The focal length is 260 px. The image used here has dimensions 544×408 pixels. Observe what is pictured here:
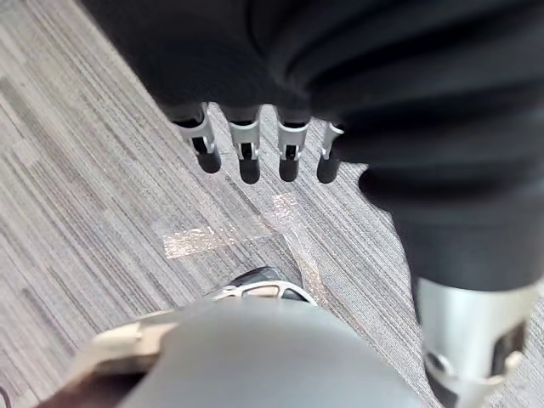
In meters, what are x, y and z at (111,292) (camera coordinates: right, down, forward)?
(-0.338, 0.163, 0.523)

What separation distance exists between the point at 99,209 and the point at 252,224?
1.035 ft

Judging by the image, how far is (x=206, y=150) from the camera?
5.84 inches

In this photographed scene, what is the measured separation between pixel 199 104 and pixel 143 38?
0.030m

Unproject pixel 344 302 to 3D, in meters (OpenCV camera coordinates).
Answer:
(0.140, 0.191, 0.547)

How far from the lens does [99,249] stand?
52.8 centimetres

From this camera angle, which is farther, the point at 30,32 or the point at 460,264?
the point at 30,32

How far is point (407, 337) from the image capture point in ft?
1.801

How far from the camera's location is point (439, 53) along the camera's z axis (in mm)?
36

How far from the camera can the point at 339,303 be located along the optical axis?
0.546 meters

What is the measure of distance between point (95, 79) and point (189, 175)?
11.37 inches

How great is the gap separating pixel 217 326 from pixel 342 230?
1.351 ft

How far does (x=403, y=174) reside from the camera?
5.1 cm

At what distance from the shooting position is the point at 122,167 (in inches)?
21.32

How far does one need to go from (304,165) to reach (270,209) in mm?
123

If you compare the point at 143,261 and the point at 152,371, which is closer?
the point at 152,371

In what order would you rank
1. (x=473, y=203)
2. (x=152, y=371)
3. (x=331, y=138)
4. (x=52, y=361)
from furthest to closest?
1. (x=52, y=361)
2. (x=152, y=371)
3. (x=331, y=138)
4. (x=473, y=203)

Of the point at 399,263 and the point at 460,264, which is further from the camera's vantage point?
the point at 399,263

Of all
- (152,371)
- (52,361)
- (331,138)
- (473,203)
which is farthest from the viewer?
(52,361)

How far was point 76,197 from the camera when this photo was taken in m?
0.532

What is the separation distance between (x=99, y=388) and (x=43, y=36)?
2.461ft

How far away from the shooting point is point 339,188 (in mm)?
567

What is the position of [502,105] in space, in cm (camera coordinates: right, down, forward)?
(3.2, -1.5, 3.7)
